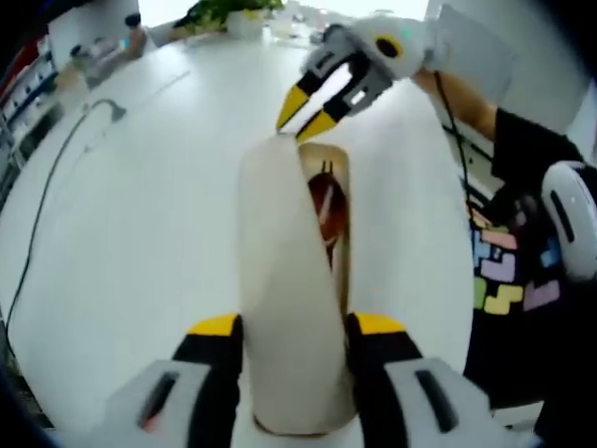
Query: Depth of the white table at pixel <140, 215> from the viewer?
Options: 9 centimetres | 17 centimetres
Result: 17 centimetres
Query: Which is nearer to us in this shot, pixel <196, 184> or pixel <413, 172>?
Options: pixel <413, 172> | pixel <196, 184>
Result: pixel <196, 184>
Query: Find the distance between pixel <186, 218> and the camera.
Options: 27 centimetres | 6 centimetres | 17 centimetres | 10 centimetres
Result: 17 centimetres
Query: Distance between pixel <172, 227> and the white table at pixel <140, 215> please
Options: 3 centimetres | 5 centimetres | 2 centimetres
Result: 5 centimetres
